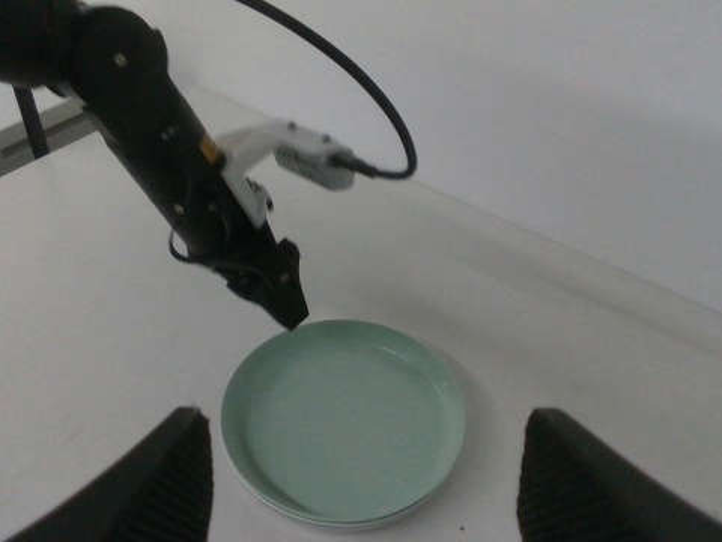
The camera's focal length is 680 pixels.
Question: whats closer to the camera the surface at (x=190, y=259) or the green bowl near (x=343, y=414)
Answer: The surface at (x=190, y=259).

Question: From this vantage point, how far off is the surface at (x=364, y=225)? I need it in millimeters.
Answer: 729 millimeters.

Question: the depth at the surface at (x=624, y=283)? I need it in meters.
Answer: 0.672 meters.

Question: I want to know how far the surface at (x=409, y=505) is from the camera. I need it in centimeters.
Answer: 47.5 centimeters.

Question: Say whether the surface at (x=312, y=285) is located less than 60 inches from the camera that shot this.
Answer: Yes.

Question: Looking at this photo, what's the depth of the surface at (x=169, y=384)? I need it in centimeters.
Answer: 55.8 centimeters.

